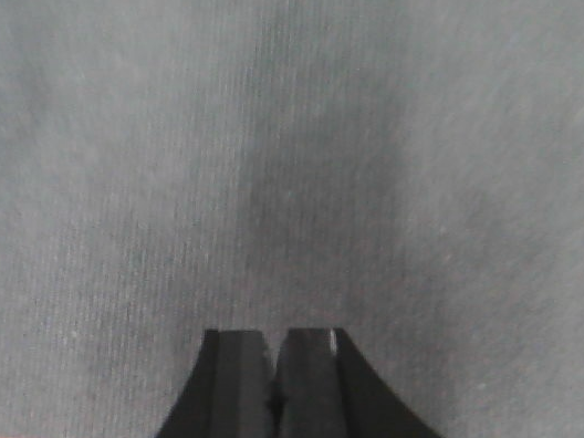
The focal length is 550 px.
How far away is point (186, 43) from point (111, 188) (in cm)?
6.9

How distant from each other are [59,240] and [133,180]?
0.039 m

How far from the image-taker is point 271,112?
225 mm

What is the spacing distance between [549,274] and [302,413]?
0.160 m

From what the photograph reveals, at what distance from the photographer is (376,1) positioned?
0.229 metres

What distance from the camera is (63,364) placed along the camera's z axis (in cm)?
21.6

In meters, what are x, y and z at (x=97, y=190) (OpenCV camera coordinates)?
(-0.080, -0.012, 0.224)

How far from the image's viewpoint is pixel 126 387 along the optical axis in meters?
0.214

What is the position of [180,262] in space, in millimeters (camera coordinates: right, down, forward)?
(-45, 18, 219)

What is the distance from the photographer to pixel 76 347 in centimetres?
21.7

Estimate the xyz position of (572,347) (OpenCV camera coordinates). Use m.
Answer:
(0.105, 0.048, 0.211)

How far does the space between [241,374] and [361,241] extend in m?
0.129

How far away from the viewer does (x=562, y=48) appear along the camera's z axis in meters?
0.225

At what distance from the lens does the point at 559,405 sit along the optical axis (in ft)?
0.682

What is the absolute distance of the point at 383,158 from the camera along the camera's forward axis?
0.725ft

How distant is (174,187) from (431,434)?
0.165 metres

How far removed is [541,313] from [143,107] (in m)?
0.177

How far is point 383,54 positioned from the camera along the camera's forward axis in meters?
0.226
